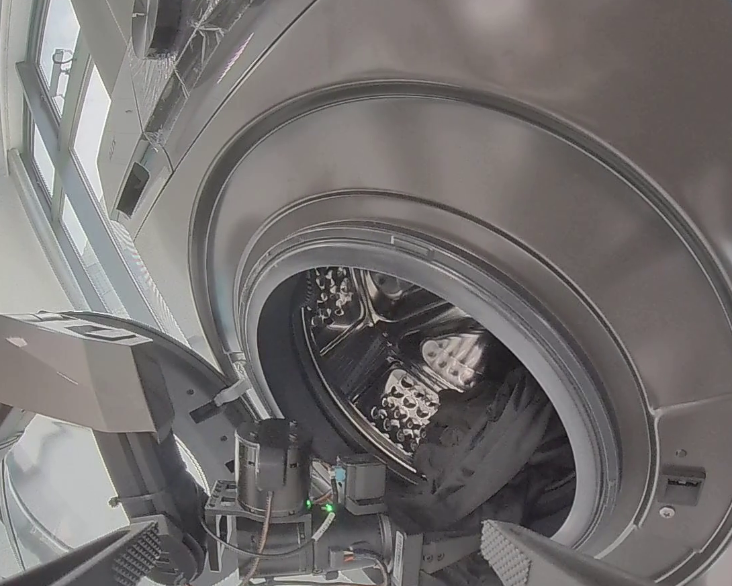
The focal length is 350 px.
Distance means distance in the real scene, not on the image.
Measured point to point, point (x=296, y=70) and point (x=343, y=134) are 37 millimetres apart.
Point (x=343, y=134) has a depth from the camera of 154 millimetres.
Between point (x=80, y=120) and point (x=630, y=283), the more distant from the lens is point (x=80, y=120).
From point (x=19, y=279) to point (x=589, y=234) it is 3934 millimetres.
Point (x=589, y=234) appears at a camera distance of 116 millimetres.
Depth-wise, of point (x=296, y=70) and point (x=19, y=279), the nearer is point (x=296, y=70).
